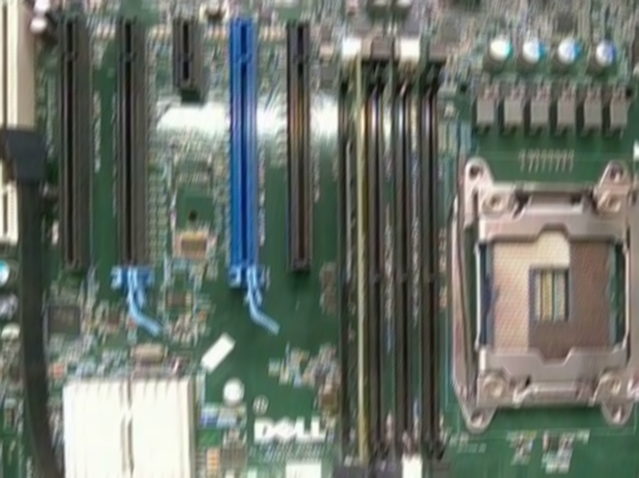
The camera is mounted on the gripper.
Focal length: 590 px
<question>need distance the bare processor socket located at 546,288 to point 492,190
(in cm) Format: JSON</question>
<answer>{"result_cm": 4.3}</answer>
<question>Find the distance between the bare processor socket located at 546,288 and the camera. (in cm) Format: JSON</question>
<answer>{"result_cm": 22.0}</answer>
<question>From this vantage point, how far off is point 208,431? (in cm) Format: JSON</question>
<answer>{"result_cm": 21.2}</answer>
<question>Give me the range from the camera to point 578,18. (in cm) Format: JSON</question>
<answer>{"result_cm": 23.3}</answer>
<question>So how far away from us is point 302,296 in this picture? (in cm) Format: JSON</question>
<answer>{"result_cm": 21.8}</answer>
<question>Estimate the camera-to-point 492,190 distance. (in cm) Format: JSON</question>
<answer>{"result_cm": 22.0}</answer>
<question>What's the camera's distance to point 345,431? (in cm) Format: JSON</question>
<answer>{"result_cm": 21.2}</answer>
